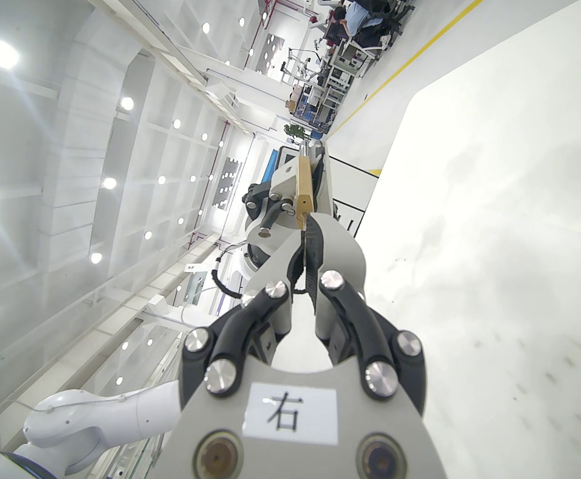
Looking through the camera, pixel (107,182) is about 278.9 cm away.
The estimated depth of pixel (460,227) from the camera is 25.0 cm.
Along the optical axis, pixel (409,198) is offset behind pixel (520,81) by 16.5 cm.
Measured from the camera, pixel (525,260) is 17.3 cm away.
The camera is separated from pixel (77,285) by 287.7 cm.
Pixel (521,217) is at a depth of 18.4 cm.
